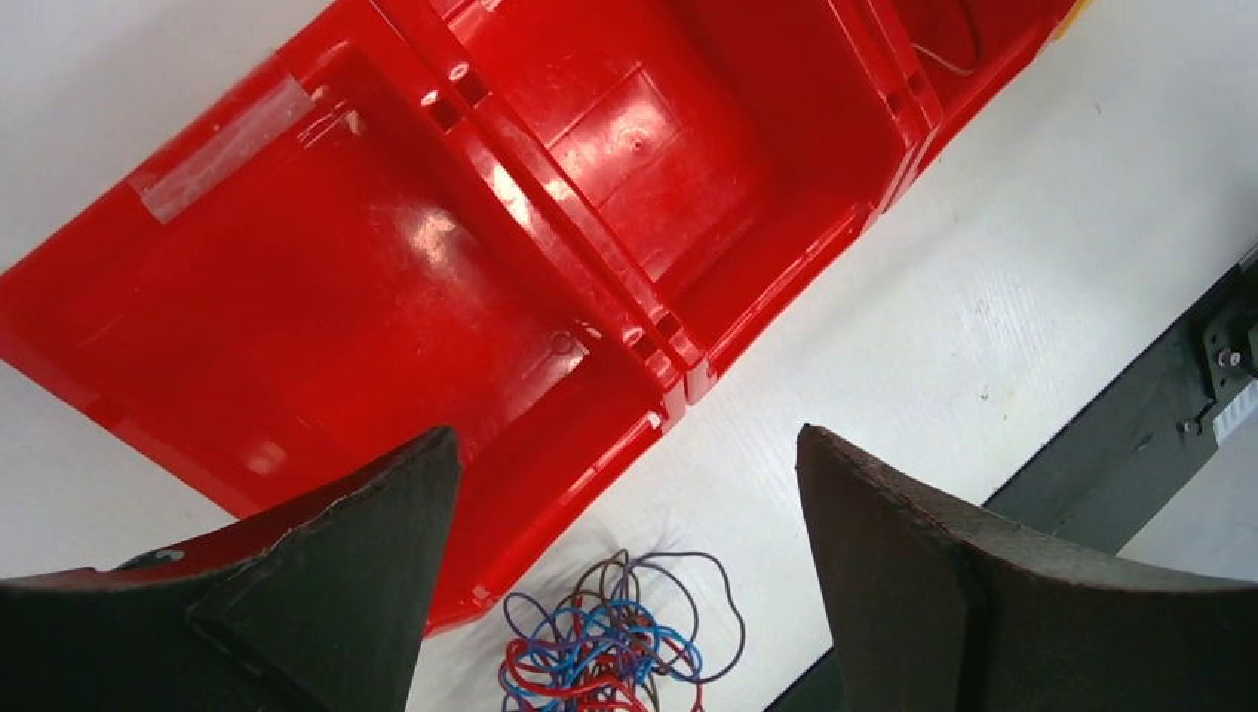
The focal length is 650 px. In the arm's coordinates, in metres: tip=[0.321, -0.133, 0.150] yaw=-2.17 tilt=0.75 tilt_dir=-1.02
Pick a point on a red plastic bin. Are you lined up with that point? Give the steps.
Red plastic bin: pixel (373, 233)
Where the gripper would land, going straight down: (523, 345)
Error right in the image ≈ -0.056 m
Error up in the image ≈ 0.047 m
Image right, in the arm's axes = (cos(yaw), sin(yaw)) = (cos(-2.17), sin(-2.17)) = (-0.564, -0.826)
Image up, in the arm's axes = (-sin(yaw), cos(yaw)) = (0.826, -0.564)
Move = error right · image right + error up · image up = -0.056 · (-0.564, -0.826) + 0.047 · (0.826, -0.564) = (0.070, 0.020) m
New position = tip + move = (0.321, -0.133) + (0.070, 0.020) = (0.391, -0.113) m
Length of the move = √(0.070² + 0.020²) = 0.073 m
Lined up (within 0.02 m)? 0.073 ≥ 0.02, so no
